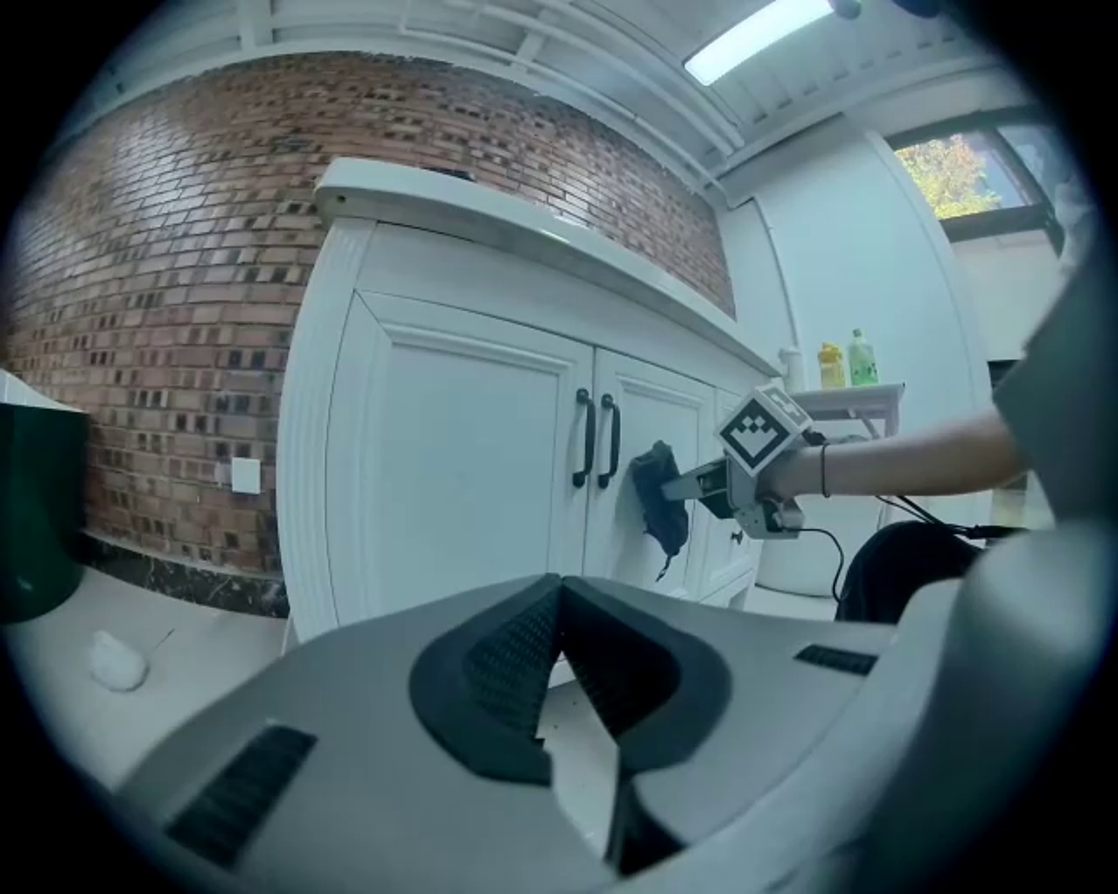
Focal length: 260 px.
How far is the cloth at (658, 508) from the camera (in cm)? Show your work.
Actual size ~ 5.7 cm
Opposite edges: (643, 513), (684, 502)
Size in the image = sqrt((684 - 643)**2 + (513 - 502)**2) = 42 px
Depth = focal length * actual size / size in the image = 260 * 5.7 / 42 = 35.3 cm
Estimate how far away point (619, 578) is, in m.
0.371
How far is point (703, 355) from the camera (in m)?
0.474
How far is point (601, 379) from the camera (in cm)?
35.7
